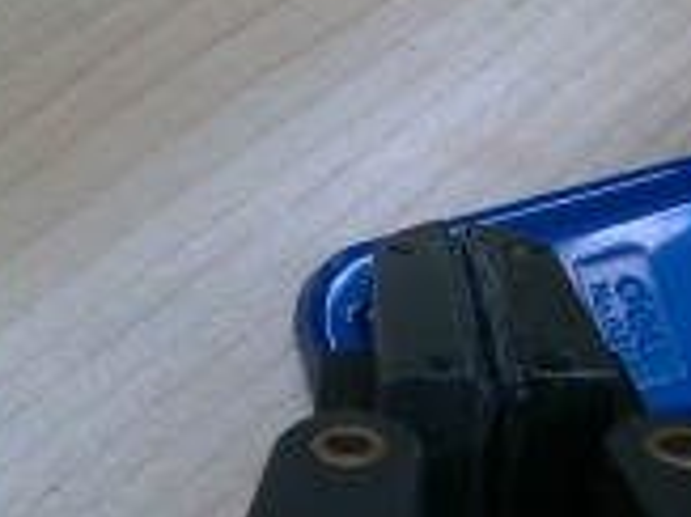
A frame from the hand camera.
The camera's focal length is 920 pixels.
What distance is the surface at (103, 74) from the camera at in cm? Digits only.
14.4
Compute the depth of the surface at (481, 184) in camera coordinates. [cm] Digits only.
14.1
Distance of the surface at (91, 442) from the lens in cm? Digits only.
12.5
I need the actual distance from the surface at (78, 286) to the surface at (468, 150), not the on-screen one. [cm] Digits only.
6.2
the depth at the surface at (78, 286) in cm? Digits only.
13.2
